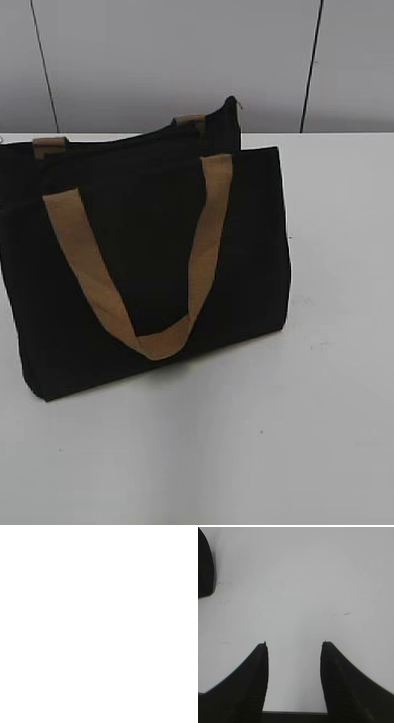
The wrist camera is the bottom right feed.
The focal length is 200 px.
Prompt: Are the camera and the spot at (296,715) more than 200 mm apart? Return a boolean.
Response: True

Prompt: The spot at (296,715) and the spot at (243,633): distance in millimeters?
Response: 165

Prompt: Depth estimate for the spot at (379,661), please. Give it in millimeters.
Response: 328

Prompt: Estimate the true distance between the spot at (339,616) and the spot at (361,535). Give it in millimeters.
Response: 247

Prompt: Need depth of the spot at (243,633) from the camera. Give it in millimeters.
Response: 367

Prompt: Camera distance of the spot at (251,668) in millimeters?
Response: 89

Prompt: Checking: how far is the spot at (227,570) from the spot at (251,668) in millimeters?
Response: 414

Prompt: Camera-to-spot at (227,570) range in millimeters?
Response: 453

